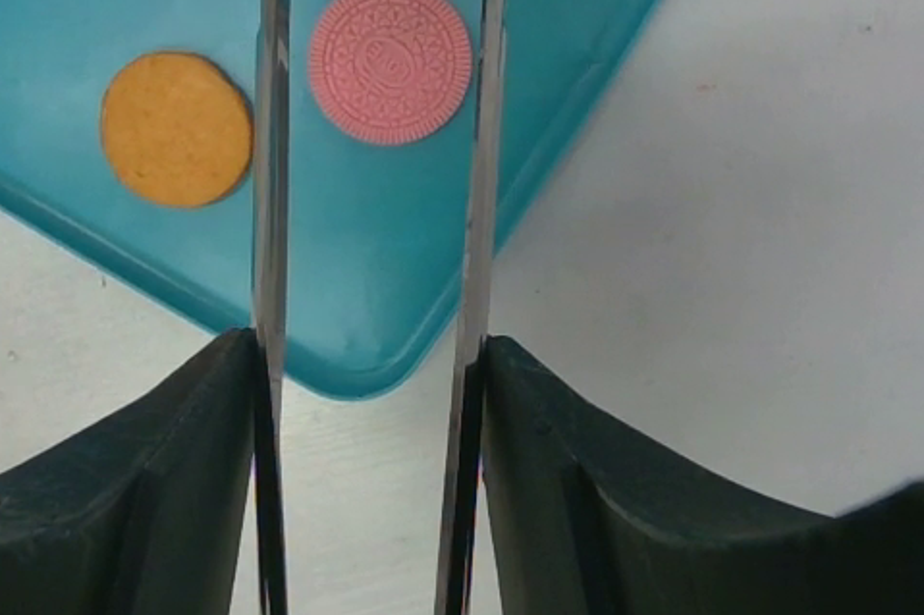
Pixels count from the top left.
Cropping steadily from the left border, which object starts losing pixels first: the orange round cookie at (174, 122) or the pink cookie at (390, 49)?
The orange round cookie.
Printed on a clear overhead transparency and flipped over, which side of the orange round cookie at (174, 122) would the pink cookie at (390, 49) show up on, left or right?
Left.
